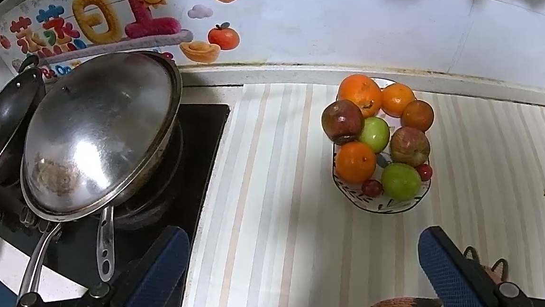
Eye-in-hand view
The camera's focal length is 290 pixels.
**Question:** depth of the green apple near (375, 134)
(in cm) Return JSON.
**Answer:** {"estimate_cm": 44.9}

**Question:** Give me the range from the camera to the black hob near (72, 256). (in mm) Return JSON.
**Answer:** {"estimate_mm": 381}

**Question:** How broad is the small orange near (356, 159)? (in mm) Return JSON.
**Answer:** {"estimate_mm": 62}

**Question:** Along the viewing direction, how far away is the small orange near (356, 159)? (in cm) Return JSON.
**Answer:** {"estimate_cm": 41.7}

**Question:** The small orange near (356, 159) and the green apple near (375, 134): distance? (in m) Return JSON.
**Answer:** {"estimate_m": 0.061}

